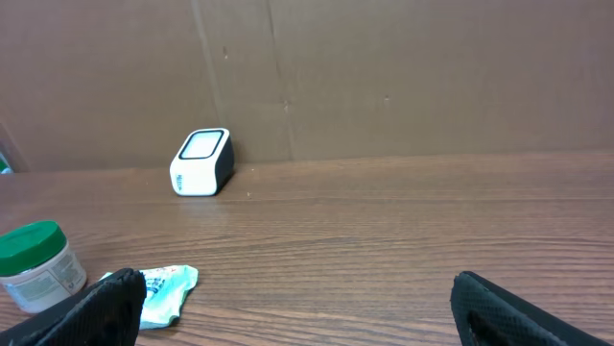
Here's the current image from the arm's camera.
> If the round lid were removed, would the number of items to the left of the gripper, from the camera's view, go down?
Yes
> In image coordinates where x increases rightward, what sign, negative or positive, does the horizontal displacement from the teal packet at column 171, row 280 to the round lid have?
Negative
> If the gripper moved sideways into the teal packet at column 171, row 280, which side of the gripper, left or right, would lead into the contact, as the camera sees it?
Left
